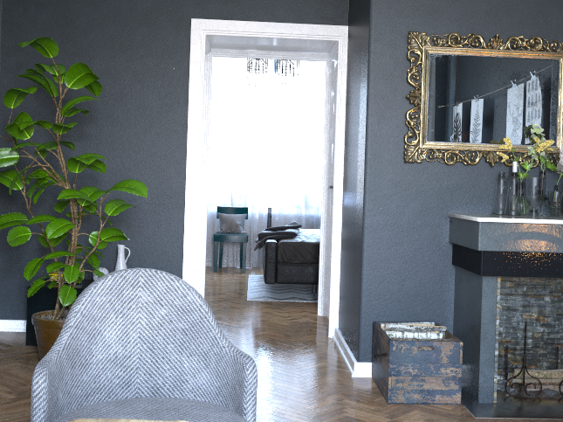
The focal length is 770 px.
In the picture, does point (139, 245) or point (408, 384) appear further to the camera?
point (139, 245)

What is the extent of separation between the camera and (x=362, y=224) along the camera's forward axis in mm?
4548

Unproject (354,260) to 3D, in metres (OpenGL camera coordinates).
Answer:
(0.46, -0.31, -4.85)

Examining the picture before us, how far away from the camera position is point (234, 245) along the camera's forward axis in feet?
33.4

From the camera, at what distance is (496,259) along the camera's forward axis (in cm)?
398

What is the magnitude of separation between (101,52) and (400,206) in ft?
8.21

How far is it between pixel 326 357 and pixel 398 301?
73 centimetres

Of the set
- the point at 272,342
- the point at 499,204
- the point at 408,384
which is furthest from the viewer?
the point at 272,342

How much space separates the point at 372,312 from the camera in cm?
456

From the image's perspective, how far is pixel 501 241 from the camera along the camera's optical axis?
13.0 feet

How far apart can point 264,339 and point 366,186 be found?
1.59 metres

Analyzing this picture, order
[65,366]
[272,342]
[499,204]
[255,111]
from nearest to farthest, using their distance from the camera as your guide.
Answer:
[65,366] → [499,204] → [272,342] → [255,111]

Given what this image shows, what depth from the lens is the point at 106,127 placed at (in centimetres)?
559

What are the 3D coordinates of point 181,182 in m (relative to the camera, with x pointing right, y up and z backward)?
(-0.72, 0.21, -5.62)

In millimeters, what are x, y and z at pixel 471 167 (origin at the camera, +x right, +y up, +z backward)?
(1128, 259, -4546)

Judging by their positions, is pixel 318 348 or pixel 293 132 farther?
pixel 293 132

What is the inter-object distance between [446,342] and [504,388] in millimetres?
502

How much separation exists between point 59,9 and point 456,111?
9.66 feet

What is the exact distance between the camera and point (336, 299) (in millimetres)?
5657

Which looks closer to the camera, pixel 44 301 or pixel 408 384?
pixel 408 384

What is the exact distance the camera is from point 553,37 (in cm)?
454

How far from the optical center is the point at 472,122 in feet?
14.8

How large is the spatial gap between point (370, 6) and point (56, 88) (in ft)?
6.21
